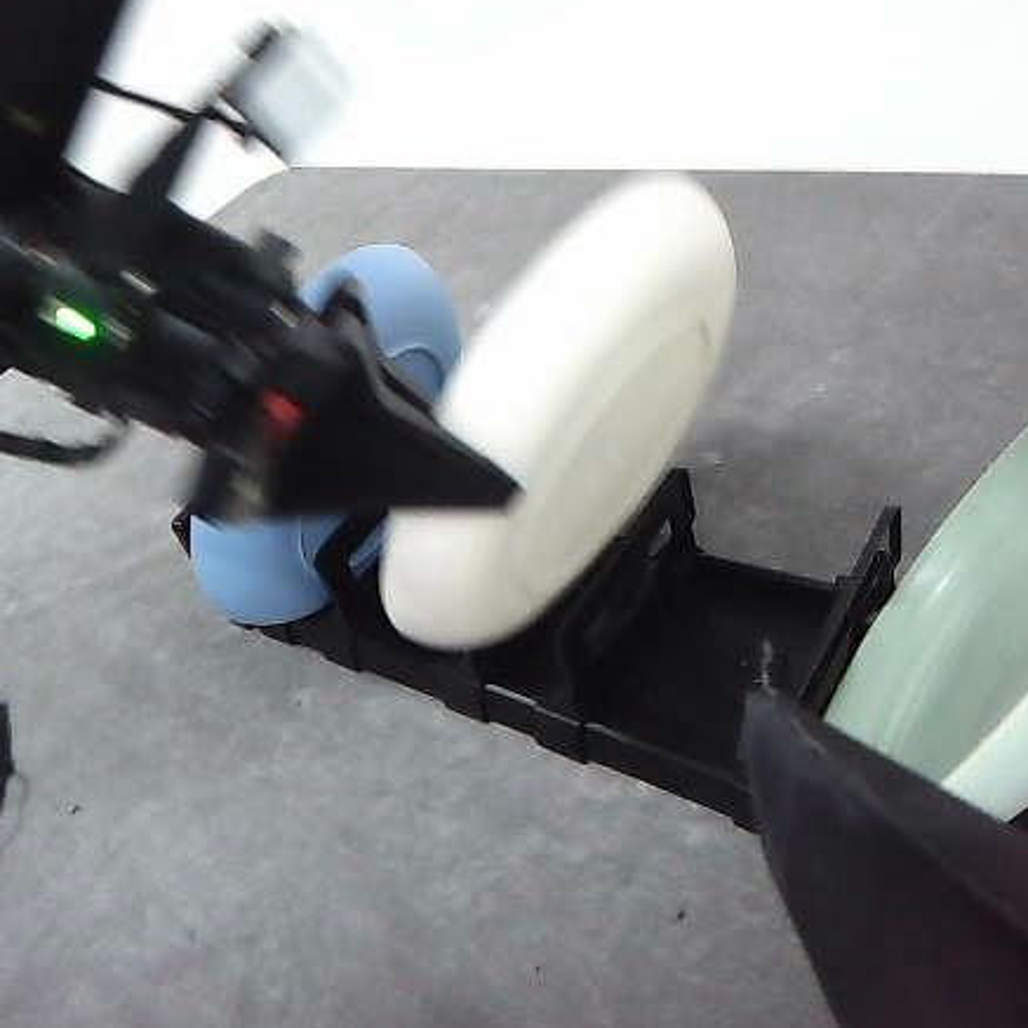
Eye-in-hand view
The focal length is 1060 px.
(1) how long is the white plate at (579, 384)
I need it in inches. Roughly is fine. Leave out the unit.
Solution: 7
